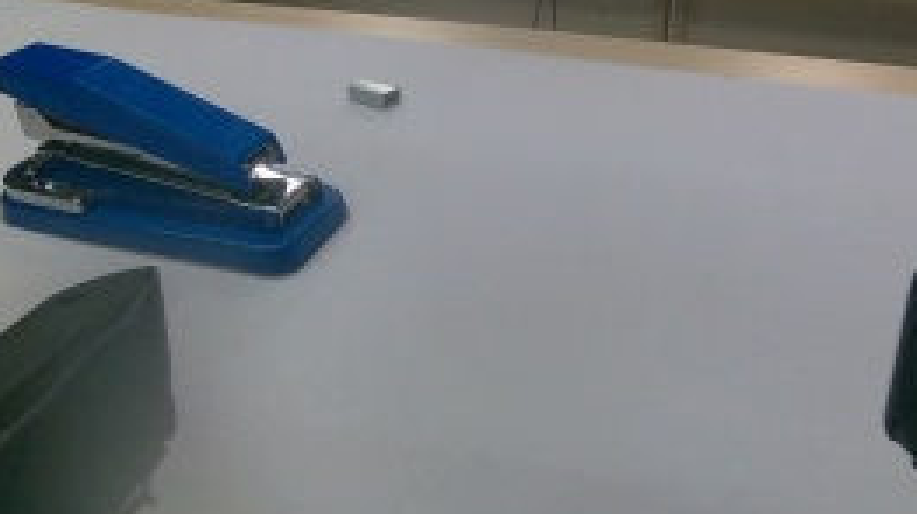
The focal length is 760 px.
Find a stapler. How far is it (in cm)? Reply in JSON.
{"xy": [155, 176], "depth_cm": 27.6}
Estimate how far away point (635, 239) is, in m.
0.273
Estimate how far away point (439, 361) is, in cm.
22.4
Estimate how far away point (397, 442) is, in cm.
20.0
